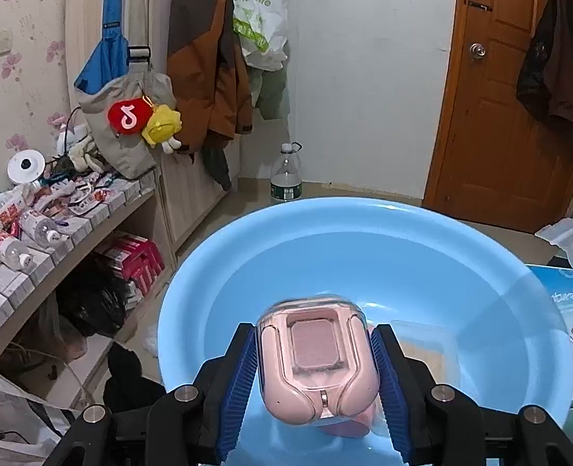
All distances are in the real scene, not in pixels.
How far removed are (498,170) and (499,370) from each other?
5.157 ft

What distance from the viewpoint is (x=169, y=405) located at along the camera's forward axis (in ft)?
0.223

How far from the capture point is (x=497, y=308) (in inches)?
8.05

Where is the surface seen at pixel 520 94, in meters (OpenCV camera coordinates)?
(1.088, -0.688, 1.116)

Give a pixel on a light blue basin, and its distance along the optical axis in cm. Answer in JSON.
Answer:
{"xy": [498, 293], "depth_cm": 20.7}

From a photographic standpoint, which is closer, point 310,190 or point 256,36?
point 256,36

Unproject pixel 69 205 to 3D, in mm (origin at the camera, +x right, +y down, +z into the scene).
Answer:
(-600, -83, 731)

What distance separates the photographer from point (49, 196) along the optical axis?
0.713 m

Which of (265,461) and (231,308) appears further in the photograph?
(231,308)

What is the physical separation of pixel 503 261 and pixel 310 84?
1.421m

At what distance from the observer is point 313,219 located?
0.279 metres

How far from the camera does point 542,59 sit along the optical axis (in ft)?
2.944

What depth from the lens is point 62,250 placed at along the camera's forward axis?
0.617 metres

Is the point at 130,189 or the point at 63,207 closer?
the point at 63,207

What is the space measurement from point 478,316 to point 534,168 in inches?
63.70

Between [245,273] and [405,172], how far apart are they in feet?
4.886

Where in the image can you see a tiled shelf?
(22, 284)

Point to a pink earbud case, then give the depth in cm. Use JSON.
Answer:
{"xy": [316, 360], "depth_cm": 9.7}

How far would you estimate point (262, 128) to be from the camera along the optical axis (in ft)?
5.235

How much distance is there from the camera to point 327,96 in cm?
143.7
